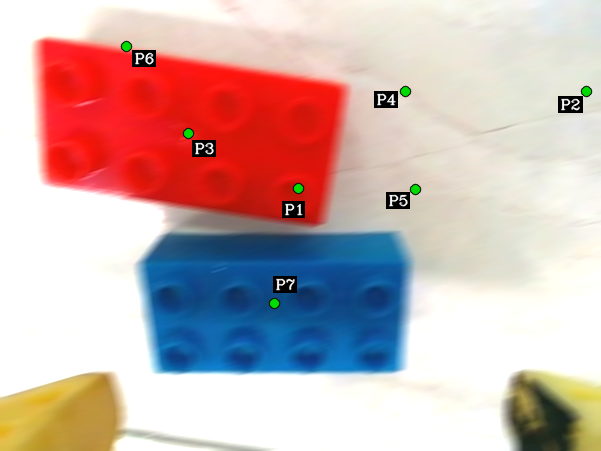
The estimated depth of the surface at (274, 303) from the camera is 111 mm.
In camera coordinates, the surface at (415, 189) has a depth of 120 mm.
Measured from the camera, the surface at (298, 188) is 101 mm away.
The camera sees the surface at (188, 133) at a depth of 97 mm.
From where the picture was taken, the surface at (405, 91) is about 112 mm away.
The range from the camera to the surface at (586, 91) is 111 mm.
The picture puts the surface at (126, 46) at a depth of 110 mm.
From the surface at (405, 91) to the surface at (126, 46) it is 68 mm.
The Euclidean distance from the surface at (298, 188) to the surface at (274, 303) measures 29 mm.
